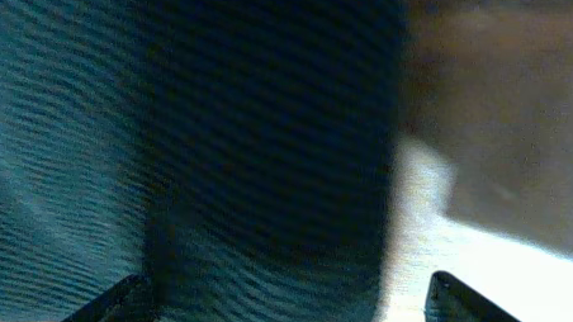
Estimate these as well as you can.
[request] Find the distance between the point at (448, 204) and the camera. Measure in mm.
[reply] Looks like 112 mm.
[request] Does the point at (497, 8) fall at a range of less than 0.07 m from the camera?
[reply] no
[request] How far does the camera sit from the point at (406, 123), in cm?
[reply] 11.0 cm.
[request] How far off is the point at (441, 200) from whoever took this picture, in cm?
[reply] It's roughly 11.3 cm from the lens.
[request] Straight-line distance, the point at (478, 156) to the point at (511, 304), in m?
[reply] Around 0.044 m, point to point.
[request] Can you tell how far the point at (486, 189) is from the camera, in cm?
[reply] I'd estimate 10.5 cm.
